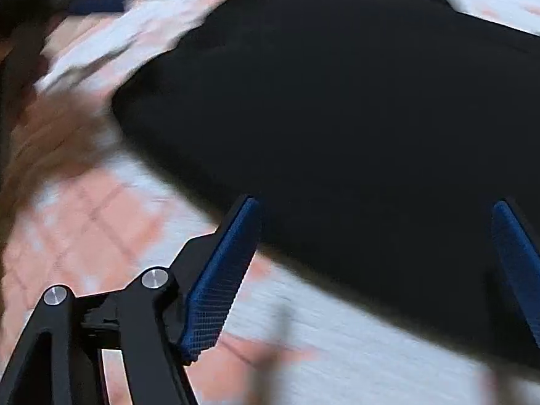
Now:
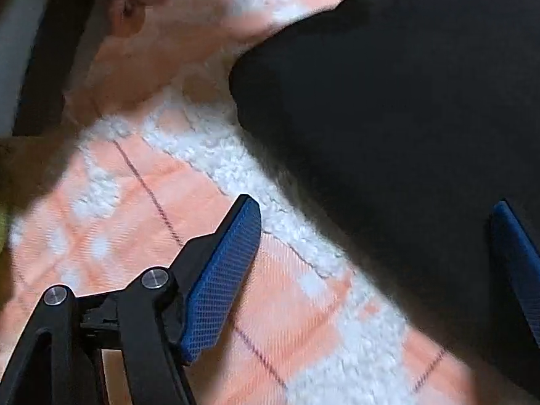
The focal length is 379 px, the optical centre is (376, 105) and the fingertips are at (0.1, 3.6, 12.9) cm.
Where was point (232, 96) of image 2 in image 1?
[126, 140]
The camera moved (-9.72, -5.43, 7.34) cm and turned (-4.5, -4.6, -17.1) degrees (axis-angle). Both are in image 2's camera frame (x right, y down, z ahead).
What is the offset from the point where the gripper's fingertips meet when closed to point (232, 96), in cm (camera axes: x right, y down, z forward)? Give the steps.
Match in image 1: (126, 140)
Lens distortion: too large to triangulate
Depth by eye ≈ 14.9 cm
Right of the camera ≈ -6.0 cm
Down from the camera ≈ -0.4 cm
Offset = (right, down, depth) - fingertips = (-6.0, -0.4, 14.9) - (0.1, 3.6, 12.9) = (-6.1, -4.0, 2.0) cm
Between the fingers? no
